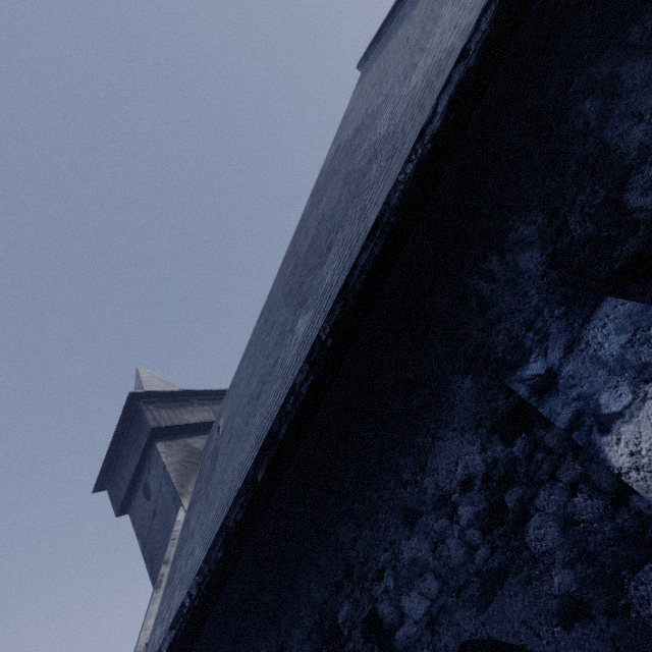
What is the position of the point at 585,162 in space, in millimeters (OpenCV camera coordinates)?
(1608, -1014, 2021)

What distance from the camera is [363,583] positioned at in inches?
105

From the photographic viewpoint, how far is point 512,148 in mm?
2291

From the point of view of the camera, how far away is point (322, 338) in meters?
2.54

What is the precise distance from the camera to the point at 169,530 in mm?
9344

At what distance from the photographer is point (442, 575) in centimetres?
230

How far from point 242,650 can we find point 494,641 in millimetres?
2649

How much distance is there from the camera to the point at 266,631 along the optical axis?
10.8 ft

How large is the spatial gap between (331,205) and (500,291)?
400 centimetres

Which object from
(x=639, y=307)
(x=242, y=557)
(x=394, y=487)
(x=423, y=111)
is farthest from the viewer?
(x=242, y=557)

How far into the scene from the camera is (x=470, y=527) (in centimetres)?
222

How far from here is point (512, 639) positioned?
2.01 meters

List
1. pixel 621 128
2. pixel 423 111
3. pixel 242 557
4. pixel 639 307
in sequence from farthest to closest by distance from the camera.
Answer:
pixel 242 557, pixel 423 111, pixel 621 128, pixel 639 307

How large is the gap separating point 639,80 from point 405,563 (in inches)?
138

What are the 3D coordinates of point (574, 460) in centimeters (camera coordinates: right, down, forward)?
(145, 79, 191)

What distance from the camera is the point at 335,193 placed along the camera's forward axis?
5684 mm

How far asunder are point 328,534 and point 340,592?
1.46 ft

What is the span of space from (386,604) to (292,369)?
226cm

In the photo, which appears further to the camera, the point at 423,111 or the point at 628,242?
the point at 423,111

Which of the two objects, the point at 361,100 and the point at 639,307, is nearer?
the point at 639,307

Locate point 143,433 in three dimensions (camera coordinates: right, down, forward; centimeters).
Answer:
(-603, 354, 1074)

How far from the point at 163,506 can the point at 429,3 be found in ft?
41.6

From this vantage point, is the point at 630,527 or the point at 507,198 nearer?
the point at 630,527
